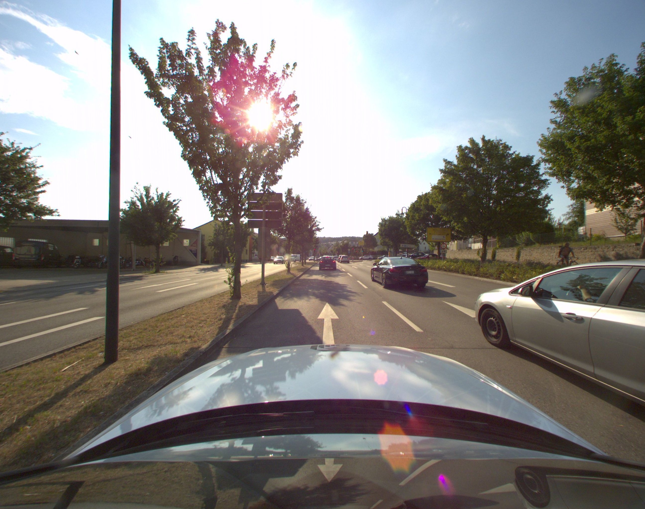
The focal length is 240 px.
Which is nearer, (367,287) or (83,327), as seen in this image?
(83,327)

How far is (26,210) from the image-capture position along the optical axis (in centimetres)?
1182

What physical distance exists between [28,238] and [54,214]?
2963 centimetres

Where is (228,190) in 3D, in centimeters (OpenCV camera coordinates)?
(-298, -186, 728)

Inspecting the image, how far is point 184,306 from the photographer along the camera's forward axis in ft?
22.0

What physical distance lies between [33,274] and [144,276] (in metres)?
8.64

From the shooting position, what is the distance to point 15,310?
7197mm

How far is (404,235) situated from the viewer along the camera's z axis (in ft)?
117

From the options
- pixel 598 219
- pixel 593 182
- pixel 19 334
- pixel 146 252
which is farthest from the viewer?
pixel 146 252

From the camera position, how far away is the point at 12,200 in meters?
12.2

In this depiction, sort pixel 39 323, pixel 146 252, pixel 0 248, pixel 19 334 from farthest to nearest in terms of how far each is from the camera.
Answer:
1. pixel 146 252
2. pixel 0 248
3. pixel 39 323
4. pixel 19 334

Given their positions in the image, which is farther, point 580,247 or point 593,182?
point 580,247

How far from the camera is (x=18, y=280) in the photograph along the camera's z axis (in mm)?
14759

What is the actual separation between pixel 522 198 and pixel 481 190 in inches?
107

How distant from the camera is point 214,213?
746cm

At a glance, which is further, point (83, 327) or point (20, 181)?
point (20, 181)

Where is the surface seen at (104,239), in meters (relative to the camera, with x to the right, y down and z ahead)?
(-34.89, -2.05, 37.77)

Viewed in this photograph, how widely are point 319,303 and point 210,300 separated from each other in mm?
3370

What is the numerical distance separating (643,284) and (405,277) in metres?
7.48

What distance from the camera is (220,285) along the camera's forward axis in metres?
12.4

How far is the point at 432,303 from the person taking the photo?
23.8ft

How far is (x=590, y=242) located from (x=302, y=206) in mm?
23787

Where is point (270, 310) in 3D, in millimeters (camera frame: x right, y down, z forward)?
(-1546, 1532, 6550)
